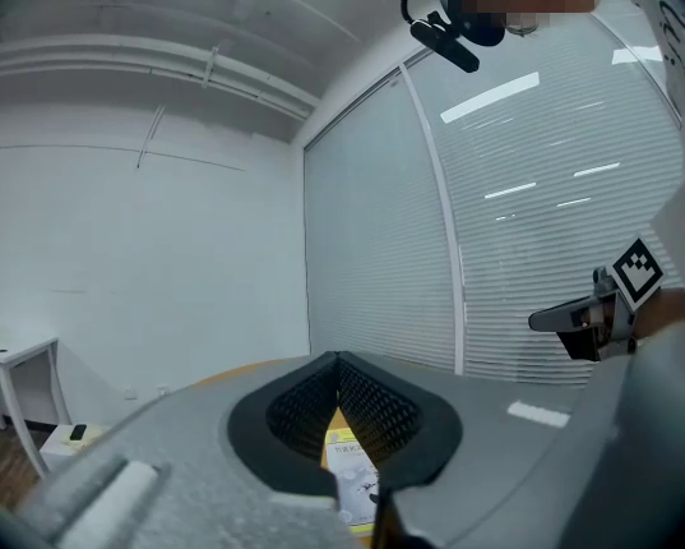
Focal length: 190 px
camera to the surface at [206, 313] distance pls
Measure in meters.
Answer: 1.189 meters
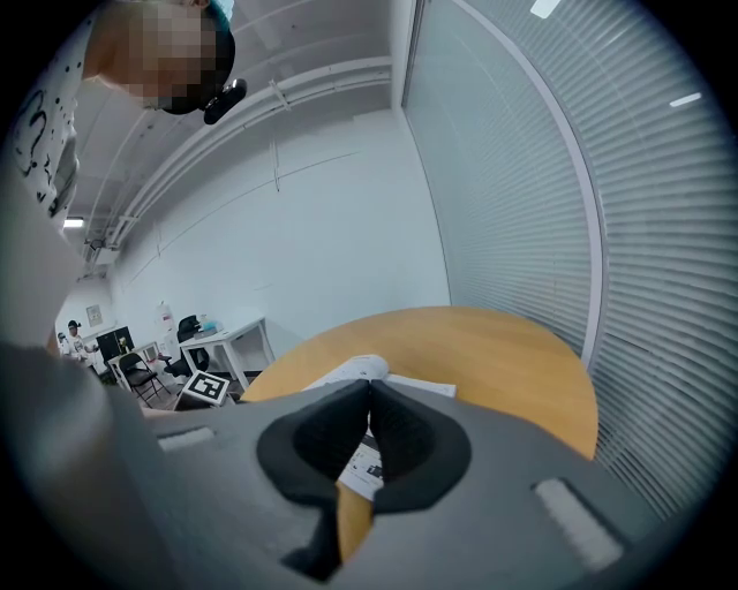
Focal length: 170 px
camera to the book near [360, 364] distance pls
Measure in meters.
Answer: 0.383 meters
